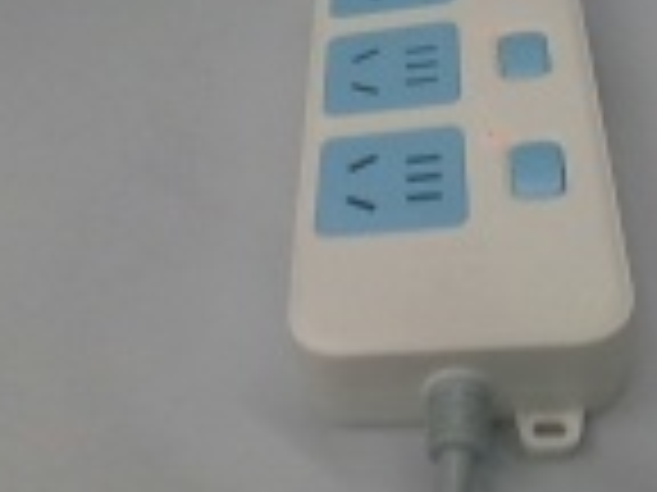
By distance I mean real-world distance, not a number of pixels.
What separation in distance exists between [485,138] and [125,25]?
0.168 metres

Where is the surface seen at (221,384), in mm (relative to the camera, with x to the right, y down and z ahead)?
(-27, 35, 243)

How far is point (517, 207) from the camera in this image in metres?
0.229

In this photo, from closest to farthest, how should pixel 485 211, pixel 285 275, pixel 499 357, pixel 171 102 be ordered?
pixel 499 357 → pixel 485 211 → pixel 285 275 → pixel 171 102

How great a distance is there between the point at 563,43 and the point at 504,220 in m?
0.063

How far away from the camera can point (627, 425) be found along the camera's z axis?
21.9 centimetres

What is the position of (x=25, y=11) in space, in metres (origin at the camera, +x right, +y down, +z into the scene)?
(-0.117, -0.090, 0.380)

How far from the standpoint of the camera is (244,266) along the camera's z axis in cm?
26.9

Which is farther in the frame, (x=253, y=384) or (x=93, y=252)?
(x=93, y=252)

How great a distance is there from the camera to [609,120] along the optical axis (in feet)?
0.939

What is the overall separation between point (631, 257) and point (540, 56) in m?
0.055

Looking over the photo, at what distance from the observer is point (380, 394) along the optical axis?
0.711ft

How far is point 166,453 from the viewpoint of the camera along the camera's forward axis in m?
0.232

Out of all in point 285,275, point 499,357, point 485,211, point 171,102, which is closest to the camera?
point 499,357

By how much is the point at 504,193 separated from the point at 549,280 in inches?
1.07

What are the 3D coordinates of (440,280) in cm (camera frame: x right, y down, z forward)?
(2.3, 0.8, 21.8)

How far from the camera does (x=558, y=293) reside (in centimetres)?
21.1

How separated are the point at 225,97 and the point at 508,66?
9.8 centimetres

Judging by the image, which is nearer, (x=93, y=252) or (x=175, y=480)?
(x=175, y=480)

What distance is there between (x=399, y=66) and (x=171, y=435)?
11.3cm

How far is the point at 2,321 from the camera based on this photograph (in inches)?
10.63

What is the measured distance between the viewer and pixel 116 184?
0.302 meters
